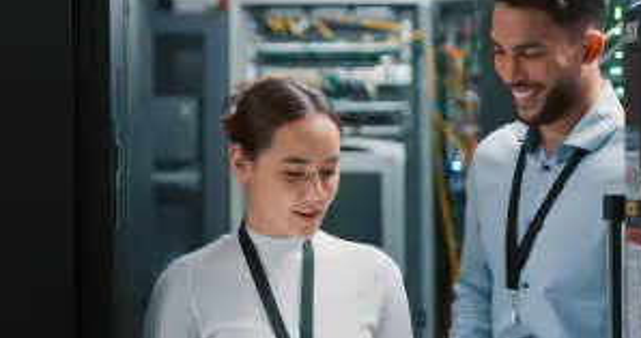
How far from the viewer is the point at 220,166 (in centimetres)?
407

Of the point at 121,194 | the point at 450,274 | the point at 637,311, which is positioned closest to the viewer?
the point at 637,311

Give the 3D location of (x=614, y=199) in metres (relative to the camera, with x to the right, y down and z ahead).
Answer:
(0.33, 0.03, 1.37)

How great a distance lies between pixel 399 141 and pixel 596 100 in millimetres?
1756

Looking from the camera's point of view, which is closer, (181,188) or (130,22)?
(130,22)

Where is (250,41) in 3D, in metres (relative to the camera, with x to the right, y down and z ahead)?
(-0.22, -0.41, 3.96)

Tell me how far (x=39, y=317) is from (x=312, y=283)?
470mm

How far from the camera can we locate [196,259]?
6.96ft

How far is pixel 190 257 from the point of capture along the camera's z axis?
2.13 m

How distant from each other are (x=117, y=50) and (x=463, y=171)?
1.90 metres

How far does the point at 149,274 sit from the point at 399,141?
1389 millimetres

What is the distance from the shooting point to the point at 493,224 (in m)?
2.24

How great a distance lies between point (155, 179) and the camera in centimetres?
410

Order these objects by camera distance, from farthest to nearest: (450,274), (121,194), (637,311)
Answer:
1. (450,274)
2. (121,194)
3. (637,311)

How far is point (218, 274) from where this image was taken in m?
2.10

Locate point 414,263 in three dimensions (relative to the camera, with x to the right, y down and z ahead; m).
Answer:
(0.29, 0.29, 3.76)

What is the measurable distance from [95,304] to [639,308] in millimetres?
913

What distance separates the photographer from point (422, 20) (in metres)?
3.88

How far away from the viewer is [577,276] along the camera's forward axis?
2074mm

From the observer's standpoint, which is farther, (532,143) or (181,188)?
(181,188)

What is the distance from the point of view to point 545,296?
82.6 inches

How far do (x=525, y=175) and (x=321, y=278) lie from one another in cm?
42

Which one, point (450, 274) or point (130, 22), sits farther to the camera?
point (450, 274)
